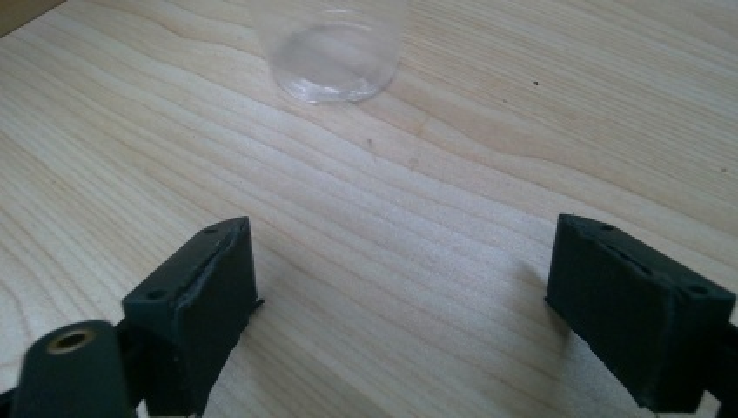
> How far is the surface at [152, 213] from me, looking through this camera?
114 millimetres
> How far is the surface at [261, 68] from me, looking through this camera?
144 millimetres
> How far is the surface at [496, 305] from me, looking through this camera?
100 millimetres
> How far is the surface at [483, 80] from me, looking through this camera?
141 millimetres
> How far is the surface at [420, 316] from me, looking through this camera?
99 millimetres
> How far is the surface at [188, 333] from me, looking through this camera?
60 millimetres
